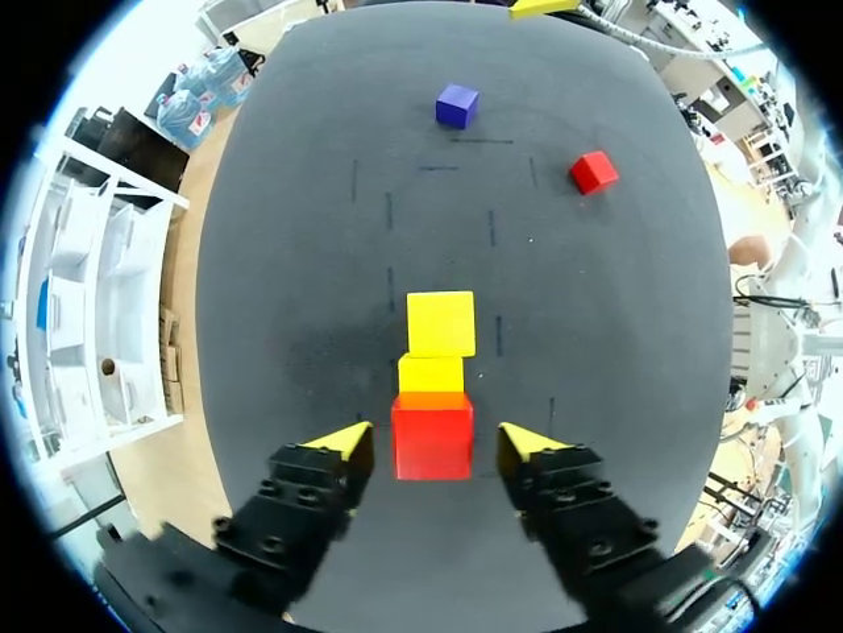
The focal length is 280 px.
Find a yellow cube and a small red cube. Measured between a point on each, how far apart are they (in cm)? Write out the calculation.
Yellow cube: pixel (440, 317), depth ≈ 12.7 cm
Small red cube: pixel (593, 172), depth ≈ 18.8 cm
Difference in the image plane ≈ 18.8 cm
Depth difference = 18.8 − 12.7 = 6.1 cm
Distance = √(difference in the image plane² + depth difference²) = √(18.8² + 6.1²) = 19.8 cm
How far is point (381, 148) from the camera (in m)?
0.218
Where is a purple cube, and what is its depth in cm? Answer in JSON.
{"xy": [457, 102], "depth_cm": 18.7}
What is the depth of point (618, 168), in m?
0.219
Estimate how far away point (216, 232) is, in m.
0.215
